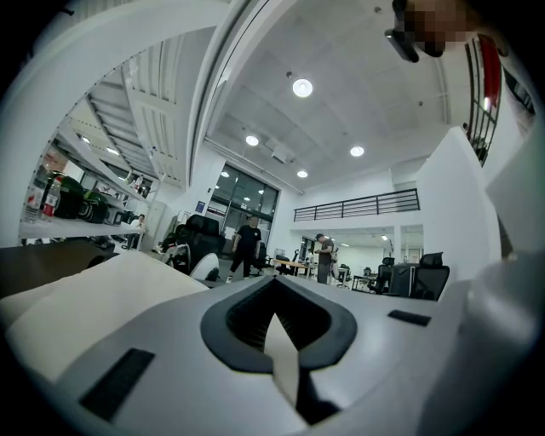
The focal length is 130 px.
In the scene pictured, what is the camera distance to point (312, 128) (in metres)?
4.503

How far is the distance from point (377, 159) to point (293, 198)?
4.932 m

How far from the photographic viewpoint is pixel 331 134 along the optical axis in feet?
14.799

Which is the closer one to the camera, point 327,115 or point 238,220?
point 327,115

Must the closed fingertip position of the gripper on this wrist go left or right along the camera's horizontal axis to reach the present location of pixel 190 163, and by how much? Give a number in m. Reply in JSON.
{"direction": "left", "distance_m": 2.256}

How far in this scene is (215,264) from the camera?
872 mm

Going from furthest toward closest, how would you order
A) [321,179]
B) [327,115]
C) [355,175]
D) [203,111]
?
[321,179] → [355,175] → [327,115] → [203,111]

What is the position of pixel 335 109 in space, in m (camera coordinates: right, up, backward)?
(2.251, 3.724, -3.535)

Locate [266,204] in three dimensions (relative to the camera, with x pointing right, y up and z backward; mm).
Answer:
(-353, 513, -7036)

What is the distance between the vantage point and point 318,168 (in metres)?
6.343

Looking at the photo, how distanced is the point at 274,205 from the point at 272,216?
0.685 m

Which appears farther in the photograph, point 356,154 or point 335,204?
point 335,204

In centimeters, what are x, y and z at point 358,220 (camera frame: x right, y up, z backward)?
(344.8, -24.6, -462.5)

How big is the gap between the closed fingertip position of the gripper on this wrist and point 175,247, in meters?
1.095

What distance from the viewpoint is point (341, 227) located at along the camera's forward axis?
16.715 feet

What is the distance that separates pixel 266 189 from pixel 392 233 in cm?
641.6

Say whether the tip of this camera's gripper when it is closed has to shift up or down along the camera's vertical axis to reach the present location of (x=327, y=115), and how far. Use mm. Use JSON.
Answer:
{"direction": "up", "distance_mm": 3706}

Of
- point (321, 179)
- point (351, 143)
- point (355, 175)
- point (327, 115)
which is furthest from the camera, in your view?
point (321, 179)

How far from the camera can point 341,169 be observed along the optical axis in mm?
5957

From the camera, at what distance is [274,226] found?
6670 mm

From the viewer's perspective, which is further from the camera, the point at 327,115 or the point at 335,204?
the point at 335,204

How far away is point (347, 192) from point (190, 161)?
6268mm

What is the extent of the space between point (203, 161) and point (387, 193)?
7.726m

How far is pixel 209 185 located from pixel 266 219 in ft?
10.972

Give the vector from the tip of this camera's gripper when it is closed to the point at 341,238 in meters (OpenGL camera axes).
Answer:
(3.569, -1.201, -6.079)

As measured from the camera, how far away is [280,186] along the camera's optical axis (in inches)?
287.48

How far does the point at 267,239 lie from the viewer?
6.675 meters
